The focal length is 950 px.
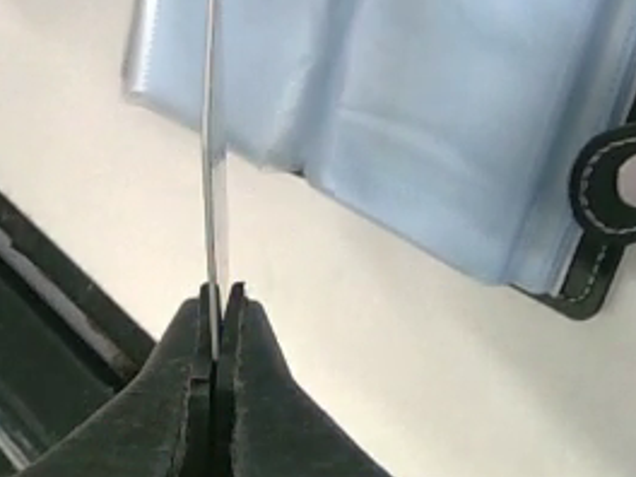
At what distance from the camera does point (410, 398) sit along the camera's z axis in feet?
0.835

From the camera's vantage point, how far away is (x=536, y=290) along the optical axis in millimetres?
216

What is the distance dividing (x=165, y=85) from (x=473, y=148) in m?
0.099

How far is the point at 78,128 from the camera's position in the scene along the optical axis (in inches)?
12.41

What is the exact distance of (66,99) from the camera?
1.034ft

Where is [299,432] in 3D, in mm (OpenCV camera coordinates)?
(-2, 18, 92)

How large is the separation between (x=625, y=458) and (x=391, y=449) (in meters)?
0.066

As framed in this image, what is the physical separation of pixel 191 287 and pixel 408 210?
0.095 m

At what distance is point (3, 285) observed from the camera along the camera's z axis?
0.367m

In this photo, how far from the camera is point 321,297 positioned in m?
0.265

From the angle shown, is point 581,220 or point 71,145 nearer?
point 581,220

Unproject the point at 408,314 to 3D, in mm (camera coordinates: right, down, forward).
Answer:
(23, 19, 248)

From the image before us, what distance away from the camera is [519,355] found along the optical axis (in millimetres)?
231

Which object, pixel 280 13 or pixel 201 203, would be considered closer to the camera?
pixel 280 13

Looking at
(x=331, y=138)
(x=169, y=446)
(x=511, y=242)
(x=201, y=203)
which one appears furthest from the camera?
(x=201, y=203)

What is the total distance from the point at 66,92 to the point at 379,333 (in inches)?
5.47

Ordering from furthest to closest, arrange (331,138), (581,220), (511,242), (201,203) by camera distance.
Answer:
(201,203), (331,138), (511,242), (581,220)

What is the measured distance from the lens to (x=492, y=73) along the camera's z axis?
207 mm

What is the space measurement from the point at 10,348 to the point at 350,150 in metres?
0.202

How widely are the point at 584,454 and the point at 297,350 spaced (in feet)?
0.281

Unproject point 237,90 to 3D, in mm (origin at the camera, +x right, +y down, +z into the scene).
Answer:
(-22, -40, 253)

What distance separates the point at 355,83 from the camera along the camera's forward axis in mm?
229
